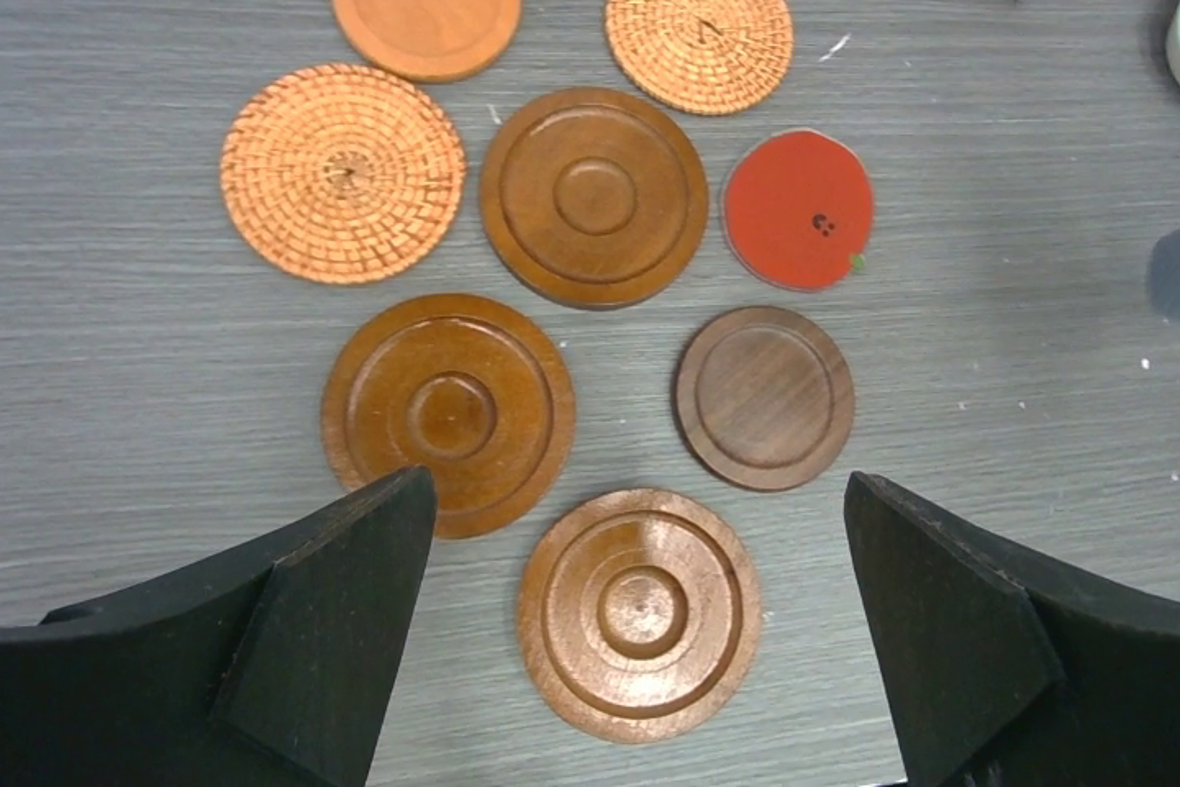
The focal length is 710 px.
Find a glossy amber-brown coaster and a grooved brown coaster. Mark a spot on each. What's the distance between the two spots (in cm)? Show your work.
Glossy amber-brown coaster: pixel (638, 615), depth ≈ 31.5 cm
Grooved brown coaster: pixel (449, 386), depth ≈ 31.5 cm
Difference across the image ≈ 13.2 cm
Depth difference = 31.5 - 31.5 = 0.0 cm
Straight-line distance = √(difference across the image² + depth difference²) = √(13.2² + 0.0²) = 13.2 cm
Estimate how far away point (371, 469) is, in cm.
30.4
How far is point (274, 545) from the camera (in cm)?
9.9
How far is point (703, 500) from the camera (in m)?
0.33
